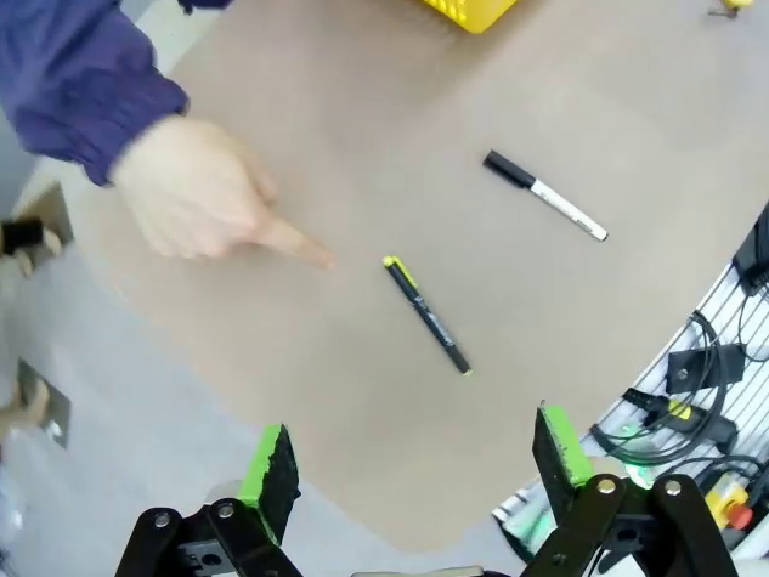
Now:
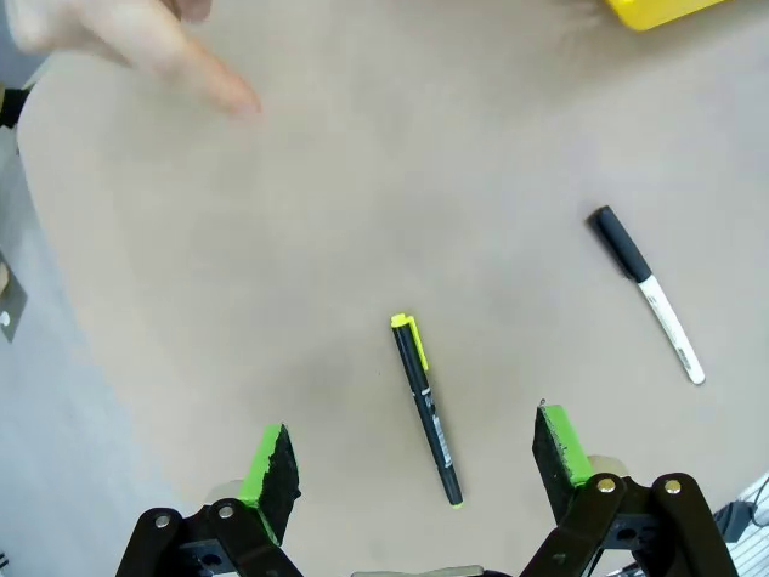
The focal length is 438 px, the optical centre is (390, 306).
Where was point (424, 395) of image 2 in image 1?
[418, 301]
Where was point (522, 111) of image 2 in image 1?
[421, 112]
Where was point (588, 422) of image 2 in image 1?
[533, 288]
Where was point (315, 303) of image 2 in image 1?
[334, 268]
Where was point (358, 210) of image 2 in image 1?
[343, 204]
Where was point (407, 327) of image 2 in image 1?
[395, 264]
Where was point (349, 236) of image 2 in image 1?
[342, 221]
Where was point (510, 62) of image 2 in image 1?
[404, 85]
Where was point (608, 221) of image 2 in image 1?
[495, 159]
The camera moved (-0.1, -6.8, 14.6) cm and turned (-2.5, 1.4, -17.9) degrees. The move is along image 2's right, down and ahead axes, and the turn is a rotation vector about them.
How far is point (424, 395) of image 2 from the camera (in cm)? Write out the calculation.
Match in image 1: (418, 301)
Lens distortion: small
Corrected for the turn = (418, 301) rotated by (2.5, -1.4, 17.9) degrees = (411, 289)
Parallax in y = 289 - 395 = -106 px
Pixels from centre = 289 - 306 = -17 px
Depth = (focal length * move down - pixels from centre * move ahead) / parallax = (438 * (-6.8) - (-17) * 14.6) / (-106) = (-2978.4 - (-248.2)) / (-106) = -2730.2 / (-106) = 25.8 cm
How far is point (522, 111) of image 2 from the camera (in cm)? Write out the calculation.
Match in image 1: (421, 112)
Lens distortion: too large to triangulate
Estimated depth ≈ 23.4 cm
